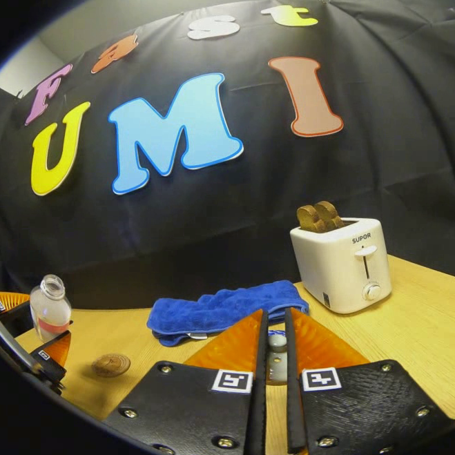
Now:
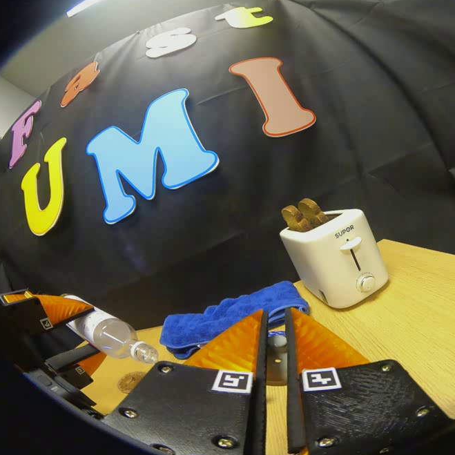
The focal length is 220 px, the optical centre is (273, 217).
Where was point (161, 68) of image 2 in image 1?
[201, 50]
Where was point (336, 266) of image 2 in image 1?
[346, 271]
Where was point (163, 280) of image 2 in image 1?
[161, 261]
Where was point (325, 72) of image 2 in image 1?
[361, 82]
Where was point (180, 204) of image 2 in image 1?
[195, 186]
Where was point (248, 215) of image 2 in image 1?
[261, 208]
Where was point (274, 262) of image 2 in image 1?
[278, 259]
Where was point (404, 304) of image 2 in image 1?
[405, 316]
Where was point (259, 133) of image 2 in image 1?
[286, 130]
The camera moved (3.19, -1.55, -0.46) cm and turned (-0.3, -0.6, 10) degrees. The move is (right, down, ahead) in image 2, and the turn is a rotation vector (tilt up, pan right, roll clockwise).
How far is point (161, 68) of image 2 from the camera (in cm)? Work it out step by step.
Match in image 1: (201, 50)
Lens distortion: too large to triangulate
Depth by eye ≈ 49.1 cm
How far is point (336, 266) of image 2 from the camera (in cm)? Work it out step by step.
Match in image 1: (346, 271)
Lens distortion: too large to triangulate
Depth by eye ≈ 30.5 cm
